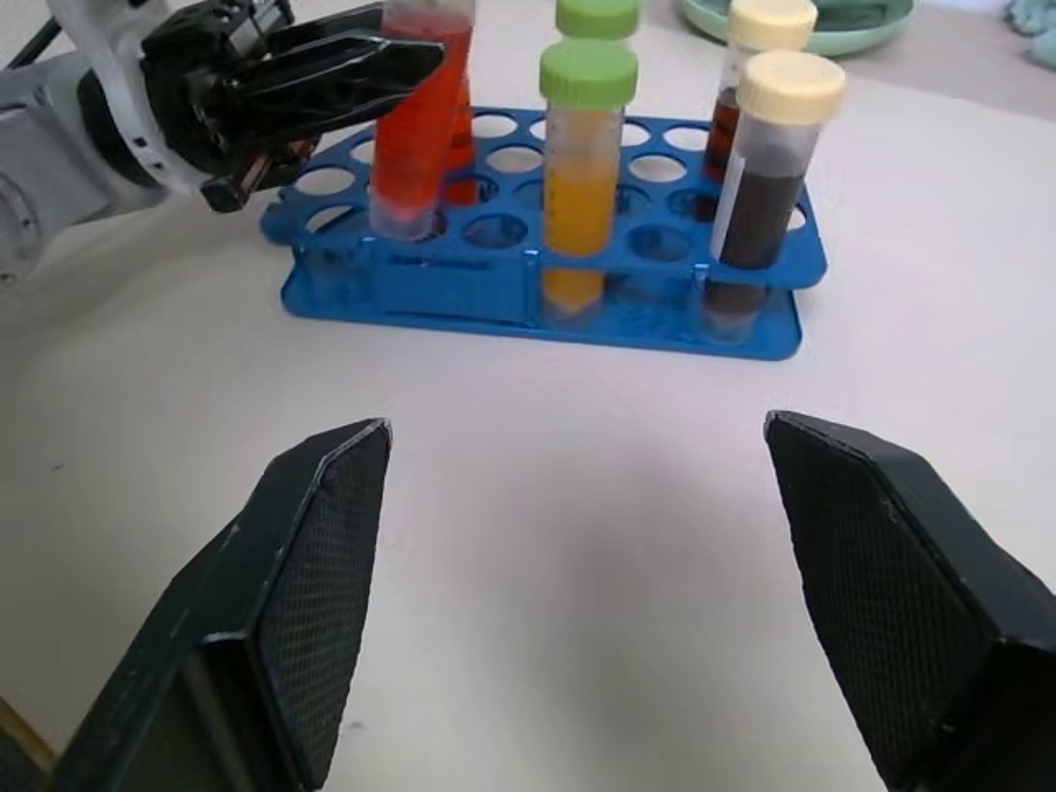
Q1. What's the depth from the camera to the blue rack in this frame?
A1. Approximately 27.6 centimeters

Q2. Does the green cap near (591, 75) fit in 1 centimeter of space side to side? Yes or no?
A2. No

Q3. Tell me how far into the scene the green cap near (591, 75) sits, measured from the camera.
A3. Approximately 21.4 centimeters

